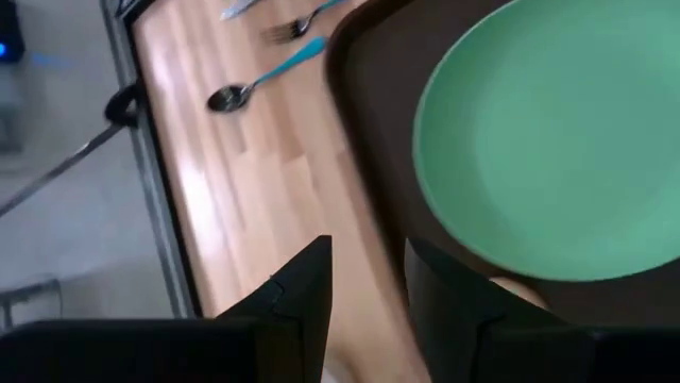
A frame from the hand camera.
The distance between the lens and point (103, 257) is 2.395 m.
Taking depth into account, point (395, 78) and point (23, 188) are 3.792 m apart.
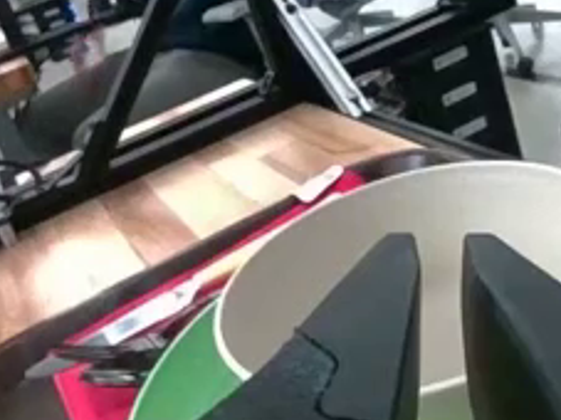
The distance between the lens and point (320, 139) is 0.729 m.
Taking depth into account, point (236, 196) and point (23, 292) are 0.176 m apart.
